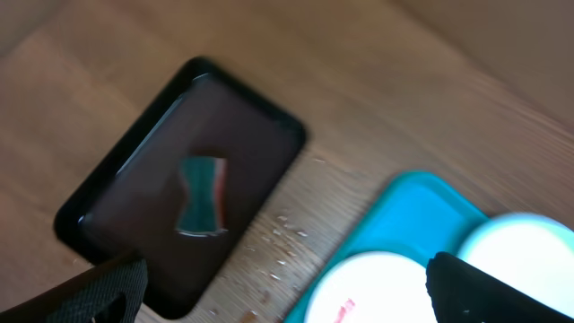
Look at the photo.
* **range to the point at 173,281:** 13.8 inches.
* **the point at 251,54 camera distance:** 16.7 inches.
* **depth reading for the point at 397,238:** 15.1 inches.
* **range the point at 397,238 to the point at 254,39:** 13.6 inches.
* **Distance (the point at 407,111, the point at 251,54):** 9.6 inches.
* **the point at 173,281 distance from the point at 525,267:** 17.8 inches.
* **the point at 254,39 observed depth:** 16.9 inches.
